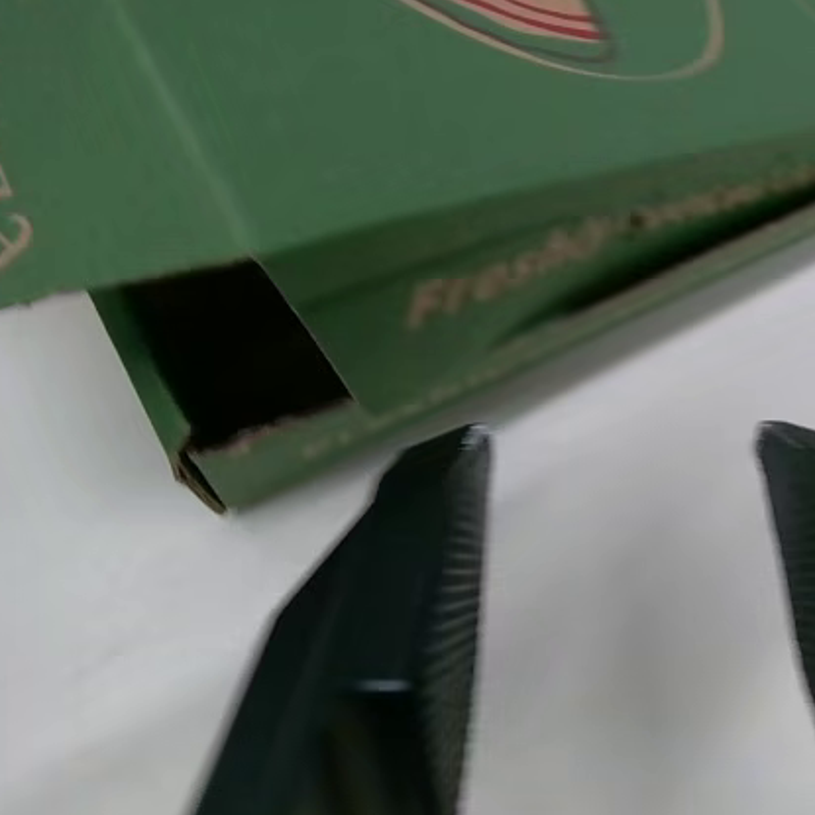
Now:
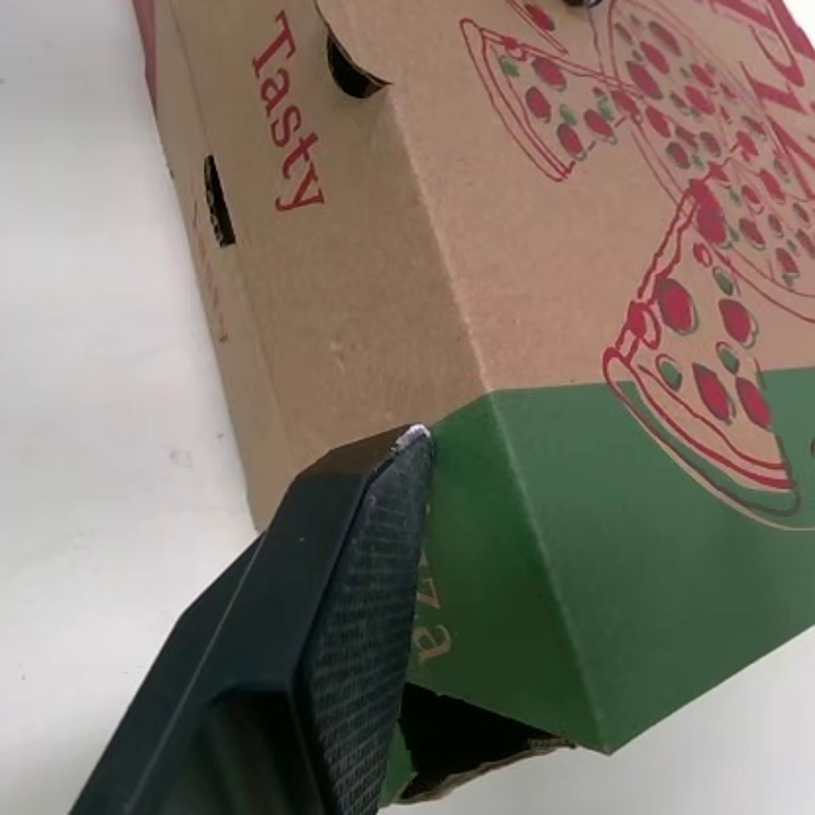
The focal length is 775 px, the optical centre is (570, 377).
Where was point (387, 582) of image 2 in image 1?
on the gripper
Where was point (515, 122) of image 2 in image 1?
out of view
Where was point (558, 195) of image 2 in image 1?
out of view
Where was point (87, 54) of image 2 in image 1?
out of view
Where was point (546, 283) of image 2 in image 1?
out of view
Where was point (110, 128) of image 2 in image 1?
out of view
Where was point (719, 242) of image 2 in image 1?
out of view
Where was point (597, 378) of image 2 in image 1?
out of view
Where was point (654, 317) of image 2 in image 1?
out of view
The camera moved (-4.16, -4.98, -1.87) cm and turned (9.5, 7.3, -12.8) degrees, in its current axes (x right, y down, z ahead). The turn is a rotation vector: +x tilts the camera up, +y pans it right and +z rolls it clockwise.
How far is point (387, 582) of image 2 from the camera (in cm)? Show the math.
Same point in image 1: it moves with the camera, so can't triangulate
Depth ≈ 8.8 cm
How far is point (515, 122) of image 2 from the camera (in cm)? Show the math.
Same point in image 1: out of view, so can't triangulate
Depth ≈ 13.2 cm
